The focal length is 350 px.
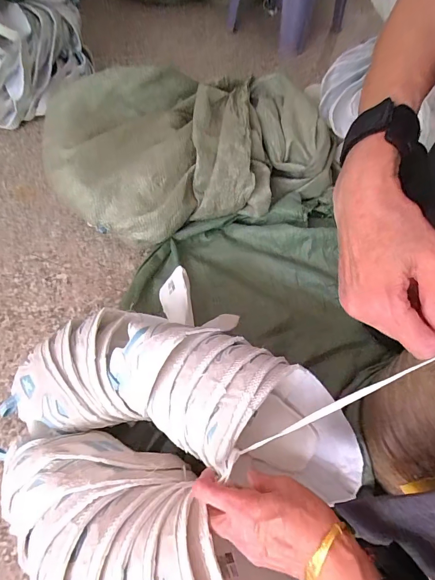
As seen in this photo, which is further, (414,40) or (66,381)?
(66,381)

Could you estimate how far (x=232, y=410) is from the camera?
1.330 feet

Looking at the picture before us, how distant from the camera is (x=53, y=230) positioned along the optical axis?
0.782 meters

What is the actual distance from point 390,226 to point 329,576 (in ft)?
0.878

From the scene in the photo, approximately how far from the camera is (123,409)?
1.563ft

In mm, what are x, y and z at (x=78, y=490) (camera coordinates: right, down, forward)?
(-154, 222, 386)

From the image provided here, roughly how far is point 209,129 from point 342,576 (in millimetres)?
742

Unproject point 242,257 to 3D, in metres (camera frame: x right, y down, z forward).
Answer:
(0.055, -0.072, 0.767)

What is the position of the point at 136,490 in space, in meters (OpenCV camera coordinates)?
(-0.093, 0.229, 0.401)

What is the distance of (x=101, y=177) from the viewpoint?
67.0cm

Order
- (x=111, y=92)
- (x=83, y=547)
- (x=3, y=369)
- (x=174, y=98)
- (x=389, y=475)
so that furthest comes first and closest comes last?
(x=174, y=98) → (x=111, y=92) → (x=3, y=369) → (x=389, y=475) → (x=83, y=547)

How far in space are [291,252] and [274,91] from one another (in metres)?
0.454

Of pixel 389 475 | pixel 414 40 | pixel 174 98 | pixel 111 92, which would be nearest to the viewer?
pixel 414 40

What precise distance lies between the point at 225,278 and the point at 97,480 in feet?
1.441

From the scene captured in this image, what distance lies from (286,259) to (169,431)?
46.0 cm

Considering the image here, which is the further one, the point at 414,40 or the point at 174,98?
the point at 174,98

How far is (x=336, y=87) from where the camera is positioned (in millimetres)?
852

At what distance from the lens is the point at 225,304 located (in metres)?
0.688

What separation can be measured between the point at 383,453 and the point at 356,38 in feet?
8.398

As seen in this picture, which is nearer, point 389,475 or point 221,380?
point 221,380

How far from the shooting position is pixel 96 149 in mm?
686

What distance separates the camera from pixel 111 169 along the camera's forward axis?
679 mm

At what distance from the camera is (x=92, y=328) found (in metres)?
0.499
